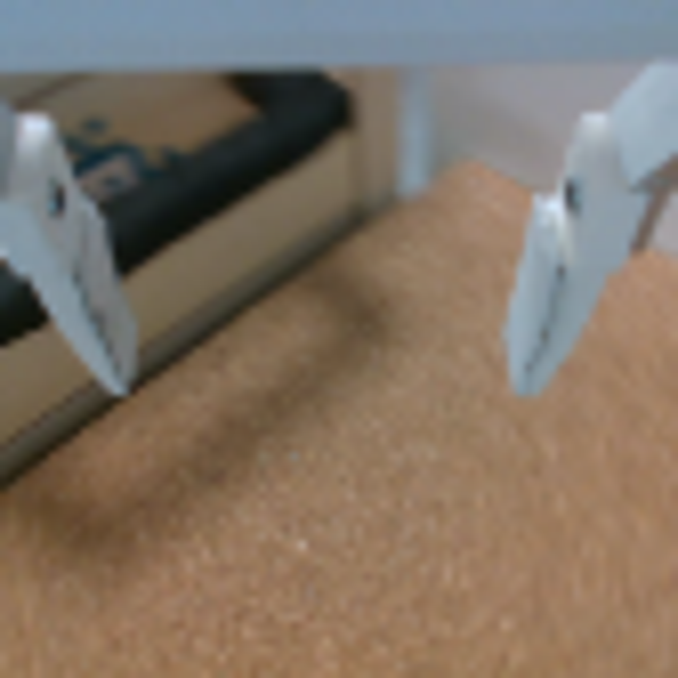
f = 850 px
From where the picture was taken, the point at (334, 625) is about 38.6 cm away.
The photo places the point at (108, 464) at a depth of 45.5 cm.
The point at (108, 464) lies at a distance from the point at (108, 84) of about 19.5 cm.
